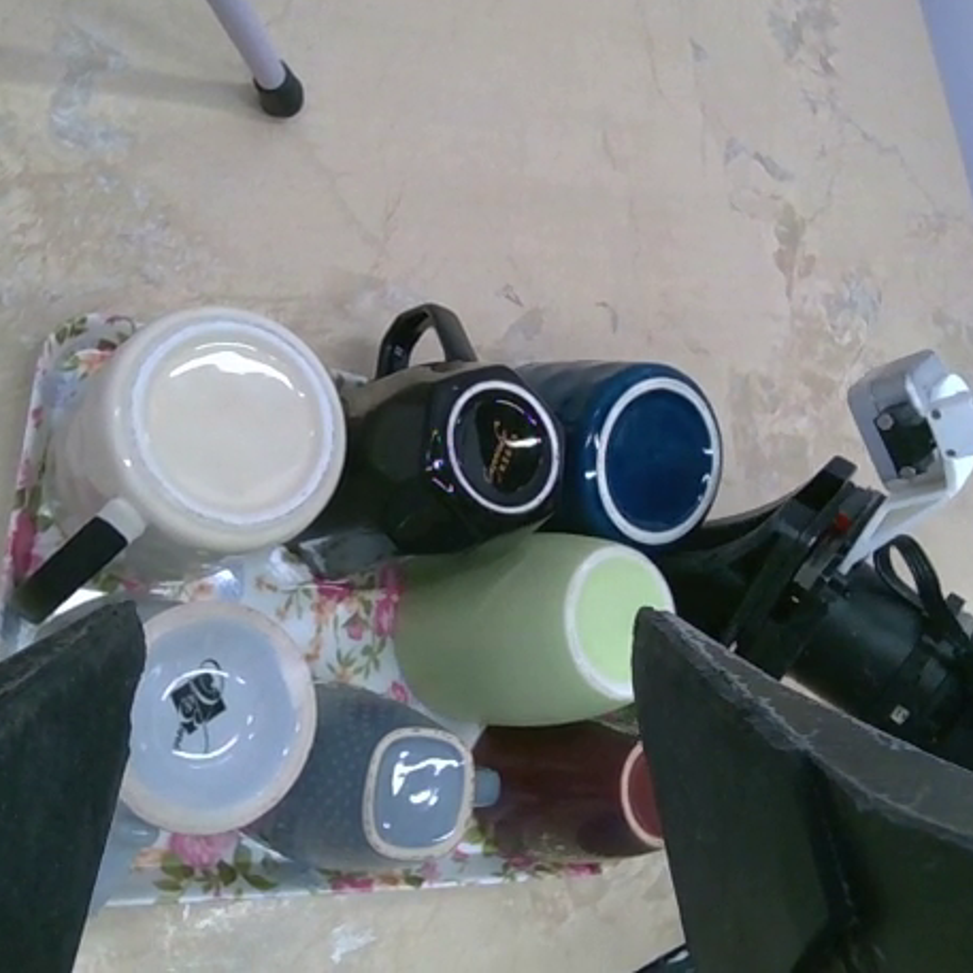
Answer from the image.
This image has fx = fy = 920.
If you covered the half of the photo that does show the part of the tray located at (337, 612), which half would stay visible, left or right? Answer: right
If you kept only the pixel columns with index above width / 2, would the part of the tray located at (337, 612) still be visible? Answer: no
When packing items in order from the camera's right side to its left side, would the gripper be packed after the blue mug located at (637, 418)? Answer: yes
